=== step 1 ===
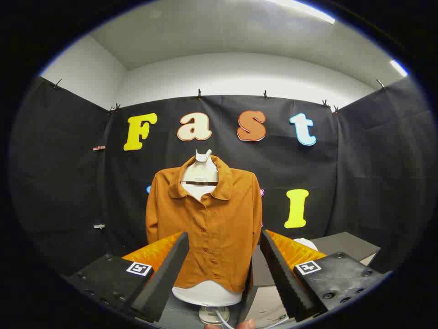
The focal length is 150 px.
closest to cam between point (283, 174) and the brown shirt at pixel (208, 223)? brown shirt at pixel (208, 223)
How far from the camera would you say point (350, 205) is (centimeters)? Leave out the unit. 71.8
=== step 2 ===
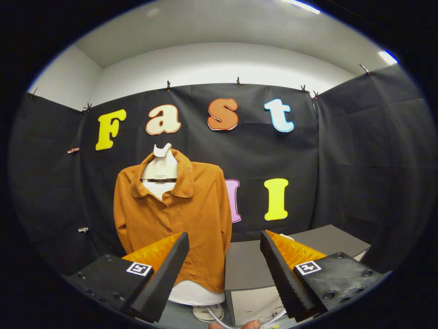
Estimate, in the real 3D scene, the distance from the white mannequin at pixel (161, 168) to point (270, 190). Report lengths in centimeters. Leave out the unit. 66.5
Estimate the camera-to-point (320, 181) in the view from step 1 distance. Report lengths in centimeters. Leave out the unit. 85.5
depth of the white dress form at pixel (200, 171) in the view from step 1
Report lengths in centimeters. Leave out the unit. 53.0
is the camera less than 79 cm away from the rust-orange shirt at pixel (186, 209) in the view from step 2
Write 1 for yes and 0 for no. 1
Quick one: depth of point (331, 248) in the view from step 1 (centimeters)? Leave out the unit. 37.6
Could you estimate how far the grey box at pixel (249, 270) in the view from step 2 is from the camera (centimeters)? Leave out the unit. 34.2
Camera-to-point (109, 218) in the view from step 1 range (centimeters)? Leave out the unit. 84.2
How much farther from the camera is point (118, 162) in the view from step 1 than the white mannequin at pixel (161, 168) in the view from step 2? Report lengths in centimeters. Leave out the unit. 44.4
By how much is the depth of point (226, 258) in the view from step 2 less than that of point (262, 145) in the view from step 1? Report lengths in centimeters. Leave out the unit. 49.5
